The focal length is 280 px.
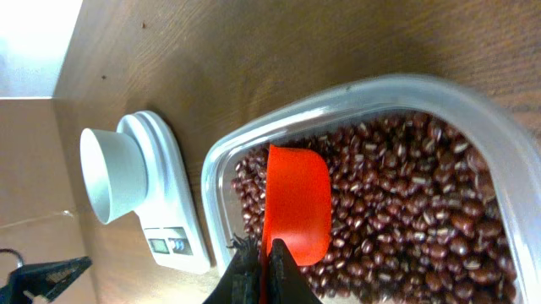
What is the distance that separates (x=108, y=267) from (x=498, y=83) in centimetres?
88.5

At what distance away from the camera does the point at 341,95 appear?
101mm

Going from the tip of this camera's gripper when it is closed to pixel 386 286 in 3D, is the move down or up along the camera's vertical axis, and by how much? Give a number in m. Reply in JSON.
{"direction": "down", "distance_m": 0.032}

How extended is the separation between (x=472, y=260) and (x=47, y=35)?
0.855m

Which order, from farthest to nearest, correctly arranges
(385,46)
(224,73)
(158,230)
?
(158,230)
(224,73)
(385,46)

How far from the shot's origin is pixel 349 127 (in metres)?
0.130

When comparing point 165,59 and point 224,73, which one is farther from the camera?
point 165,59

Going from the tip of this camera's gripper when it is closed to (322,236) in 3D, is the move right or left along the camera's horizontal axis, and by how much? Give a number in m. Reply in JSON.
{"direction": "right", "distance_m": 0.023}

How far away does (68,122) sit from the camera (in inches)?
32.27

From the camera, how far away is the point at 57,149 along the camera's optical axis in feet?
3.156

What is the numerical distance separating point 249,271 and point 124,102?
0.477 meters

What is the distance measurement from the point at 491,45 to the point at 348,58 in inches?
2.83

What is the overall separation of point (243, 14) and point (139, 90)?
0.823 feet

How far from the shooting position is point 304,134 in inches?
5.71

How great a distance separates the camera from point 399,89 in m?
0.088

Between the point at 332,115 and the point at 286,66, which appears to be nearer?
the point at 332,115

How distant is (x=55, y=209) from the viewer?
0.934 meters

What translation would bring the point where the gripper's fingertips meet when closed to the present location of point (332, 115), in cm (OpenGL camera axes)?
(2.6, 4.9, -1.6)

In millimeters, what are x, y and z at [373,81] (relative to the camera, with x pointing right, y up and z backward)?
(36, 24, -94)

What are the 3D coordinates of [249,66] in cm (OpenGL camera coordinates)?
(-1.6, 7.4, -23.8)

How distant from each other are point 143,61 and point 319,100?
36.0 centimetres

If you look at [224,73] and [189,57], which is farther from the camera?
[189,57]

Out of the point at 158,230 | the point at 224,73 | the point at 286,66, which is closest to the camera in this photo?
the point at 286,66

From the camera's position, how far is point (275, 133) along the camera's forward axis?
0.140 meters

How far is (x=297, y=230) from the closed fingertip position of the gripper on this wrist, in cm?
2.1

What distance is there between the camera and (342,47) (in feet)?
0.576

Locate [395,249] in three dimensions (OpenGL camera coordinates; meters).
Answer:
(0.060, -0.047, -0.130)
